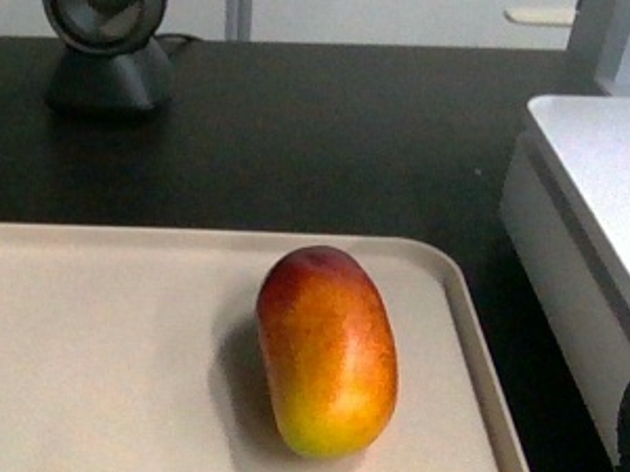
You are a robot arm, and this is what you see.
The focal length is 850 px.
The beige tray seen at 85,359 — depth?
1. 742 mm
2. 245 mm
3. 426 mm
4. 141 mm
Answer:
3. 426 mm
check: width of the mango seen at 324,326 < 100 mm?
1. No
2. Yes
Answer:
2. Yes
